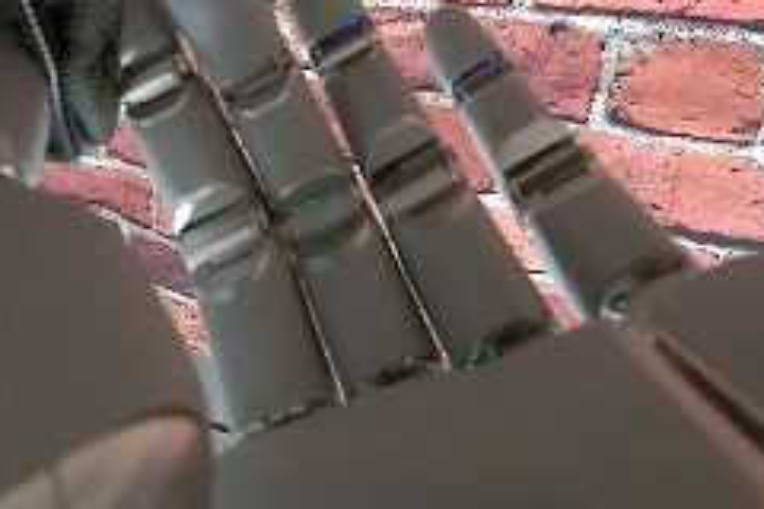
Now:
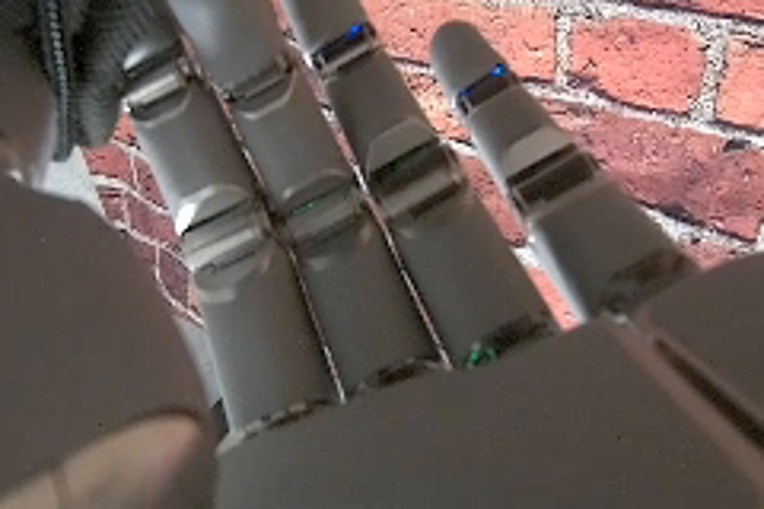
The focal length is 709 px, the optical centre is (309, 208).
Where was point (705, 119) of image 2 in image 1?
[527, 5]
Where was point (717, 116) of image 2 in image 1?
[538, 0]
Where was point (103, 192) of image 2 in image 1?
out of view
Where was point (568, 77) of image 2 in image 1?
out of view
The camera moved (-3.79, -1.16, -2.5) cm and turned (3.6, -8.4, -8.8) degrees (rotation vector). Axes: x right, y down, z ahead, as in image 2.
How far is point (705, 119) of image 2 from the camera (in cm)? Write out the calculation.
In image 1: (527, 5)
Lens distortion: small, but non-square pixels can throw off triangulation
Depth ≈ 46.9 cm
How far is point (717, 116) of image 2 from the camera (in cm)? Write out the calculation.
In image 1: (538, 0)
Lens distortion: small, but non-square pixels can throw off triangulation
Depth ≈ 46.3 cm
